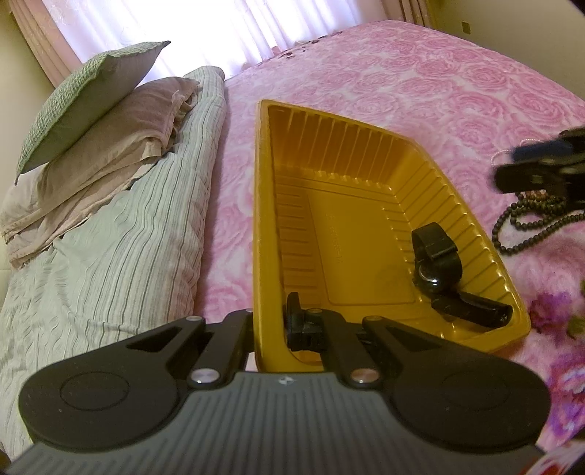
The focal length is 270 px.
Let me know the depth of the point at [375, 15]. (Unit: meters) 1.341 metres.
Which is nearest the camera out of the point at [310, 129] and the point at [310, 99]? The point at [310, 129].
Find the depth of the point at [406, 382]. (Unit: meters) 0.052 metres.
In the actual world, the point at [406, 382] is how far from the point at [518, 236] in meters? 0.270 metres.
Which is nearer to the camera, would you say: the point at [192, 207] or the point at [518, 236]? The point at [518, 236].
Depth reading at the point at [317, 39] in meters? 1.017 metres.
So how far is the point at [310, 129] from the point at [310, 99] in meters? 0.397 metres.
